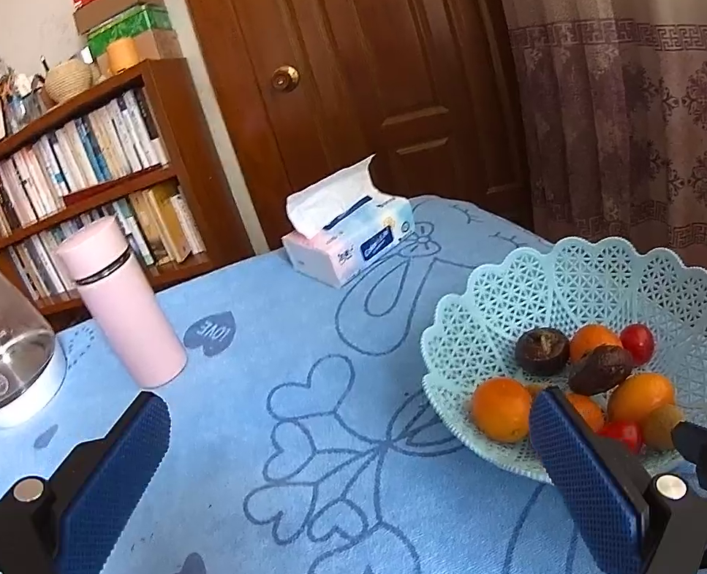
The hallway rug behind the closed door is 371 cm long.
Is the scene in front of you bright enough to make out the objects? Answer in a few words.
Yes, it's well lit.
Depth to the point at (624, 466), please.
0.073 m
Between the tissue box at pixel (345, 239) and the spot at pixel (280, 513), what's closest to the camera?
the spot at pixel (280, 513)
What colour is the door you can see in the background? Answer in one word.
Brown
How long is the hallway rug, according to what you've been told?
The hallway rug is 371 cm long.
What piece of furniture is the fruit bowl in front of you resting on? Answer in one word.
Table
